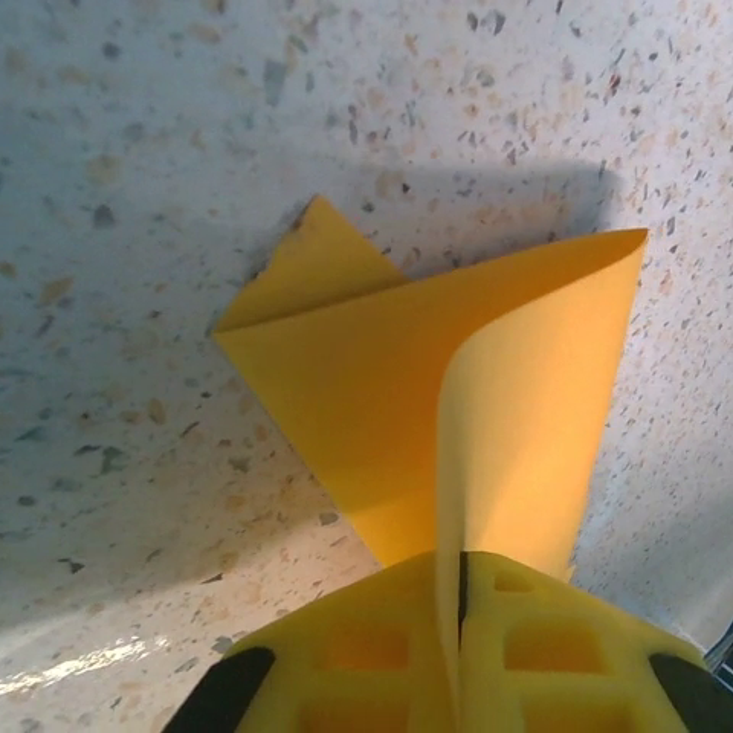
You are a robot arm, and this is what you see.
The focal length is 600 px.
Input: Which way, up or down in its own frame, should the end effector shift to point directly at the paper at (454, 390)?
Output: Move up.
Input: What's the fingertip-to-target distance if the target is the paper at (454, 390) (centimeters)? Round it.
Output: The paper is 3 cm away.
